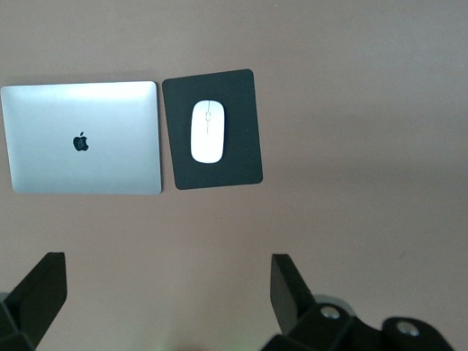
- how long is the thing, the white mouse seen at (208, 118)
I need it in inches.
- Estimated 4.4 in.
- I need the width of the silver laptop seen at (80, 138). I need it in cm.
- 21.0 cm or so.
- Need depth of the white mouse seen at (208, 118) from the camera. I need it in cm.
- Maybe 61.8 cm.
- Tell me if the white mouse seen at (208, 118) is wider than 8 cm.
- No
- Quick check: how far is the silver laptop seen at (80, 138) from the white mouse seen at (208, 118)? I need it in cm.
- Somewhere around 24.6 cm.
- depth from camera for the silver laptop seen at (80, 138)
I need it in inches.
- Looks like 26.0 in.
